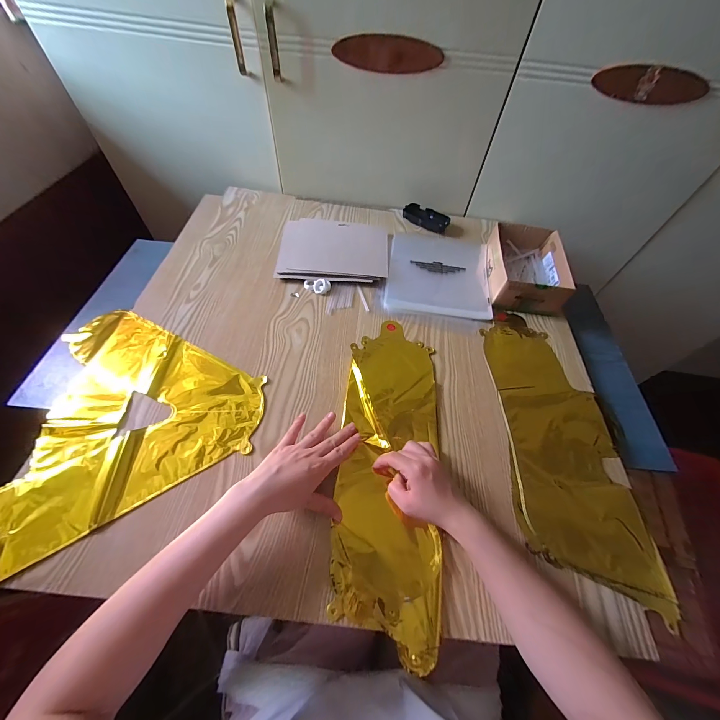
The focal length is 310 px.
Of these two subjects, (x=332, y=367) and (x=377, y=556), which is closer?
(x=377, y=556)

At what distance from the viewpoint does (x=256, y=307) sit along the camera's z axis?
1.845 ft

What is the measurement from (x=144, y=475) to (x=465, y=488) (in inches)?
16.61

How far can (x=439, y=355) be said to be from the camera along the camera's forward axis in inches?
20.90

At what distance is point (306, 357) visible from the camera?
0.510m

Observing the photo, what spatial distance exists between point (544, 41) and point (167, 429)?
144.9cm

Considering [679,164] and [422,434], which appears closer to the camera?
[422,434]

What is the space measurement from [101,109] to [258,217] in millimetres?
477

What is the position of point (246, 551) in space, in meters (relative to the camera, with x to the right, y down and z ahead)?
(-0.131, 0.223, 0.355)

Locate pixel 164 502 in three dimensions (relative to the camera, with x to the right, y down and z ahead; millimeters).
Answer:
(-243, 178, 381)

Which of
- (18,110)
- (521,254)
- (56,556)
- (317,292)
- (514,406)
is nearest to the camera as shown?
(56,556)

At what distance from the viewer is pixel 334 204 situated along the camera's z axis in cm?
77.0

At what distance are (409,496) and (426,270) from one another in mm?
456

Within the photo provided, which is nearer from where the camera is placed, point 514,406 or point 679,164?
point 514,406

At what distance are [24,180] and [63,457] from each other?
36.56 inches

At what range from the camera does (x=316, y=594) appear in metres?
0.337

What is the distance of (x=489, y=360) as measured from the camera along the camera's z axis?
537 millimetres

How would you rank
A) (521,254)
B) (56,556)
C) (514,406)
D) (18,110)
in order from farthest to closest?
(18,110) → (521,254) → (514,406) → (56,556)

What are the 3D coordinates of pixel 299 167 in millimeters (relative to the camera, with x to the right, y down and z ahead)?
(-141, -451, 714)

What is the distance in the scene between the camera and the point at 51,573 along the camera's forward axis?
33.6 cm

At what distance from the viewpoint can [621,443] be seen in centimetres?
51.1

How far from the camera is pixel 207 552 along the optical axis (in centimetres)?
28.9

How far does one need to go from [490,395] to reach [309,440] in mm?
294
